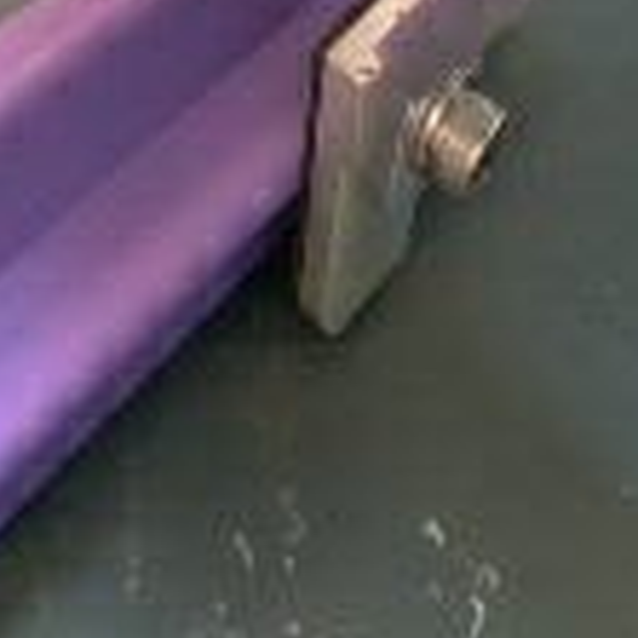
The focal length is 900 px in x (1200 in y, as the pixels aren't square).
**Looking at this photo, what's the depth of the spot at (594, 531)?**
13.7 cm from the camera.

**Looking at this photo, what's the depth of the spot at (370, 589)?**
12.6 cm from the camera.

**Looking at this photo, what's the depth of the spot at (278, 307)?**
14.4 cm from the camera.

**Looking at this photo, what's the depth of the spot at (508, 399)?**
14.4 cm from the camera.

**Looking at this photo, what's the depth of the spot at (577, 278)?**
15.8 cm from the camera.

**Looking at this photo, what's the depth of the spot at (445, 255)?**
15.5 cm from the camera.

